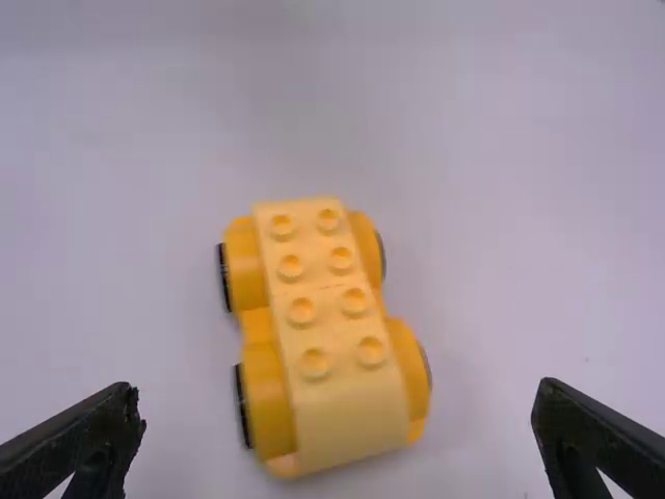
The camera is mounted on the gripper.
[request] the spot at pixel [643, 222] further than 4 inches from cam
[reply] Yep.
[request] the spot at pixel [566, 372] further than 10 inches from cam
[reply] Nope.
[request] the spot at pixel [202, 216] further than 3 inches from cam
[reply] Yep.
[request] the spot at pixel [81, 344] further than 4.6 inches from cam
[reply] Yep.
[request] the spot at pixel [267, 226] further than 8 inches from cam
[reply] Nope.
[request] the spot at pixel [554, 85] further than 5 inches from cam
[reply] Yep.
